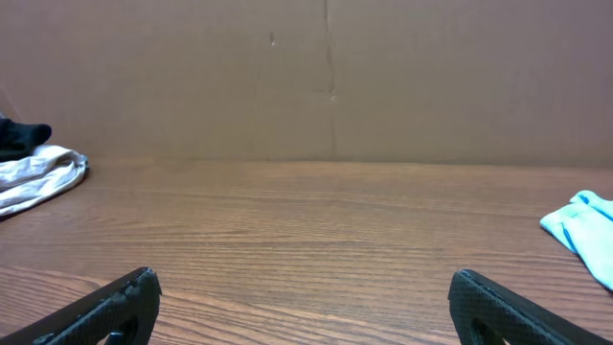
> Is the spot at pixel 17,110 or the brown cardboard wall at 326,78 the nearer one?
Of the spot at pixel 17,110 and the brown cardboard wall at 326,78, nearest the camera position is the brown cardboard wall at 326,78.
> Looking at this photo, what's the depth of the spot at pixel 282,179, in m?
The camera is separated from the spot at pixel 282,179 by 0.592 m.
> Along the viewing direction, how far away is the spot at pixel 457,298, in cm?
The camera sees the spot at pixel 457,298 at a depth of 9.1 cm.
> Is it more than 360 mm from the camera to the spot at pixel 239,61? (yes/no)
Yes.
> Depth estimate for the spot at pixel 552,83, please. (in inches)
From the viewpoint of this photo, the spot at pixel 552,83 is 19.8 in away.
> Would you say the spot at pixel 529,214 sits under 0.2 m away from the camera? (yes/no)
No.
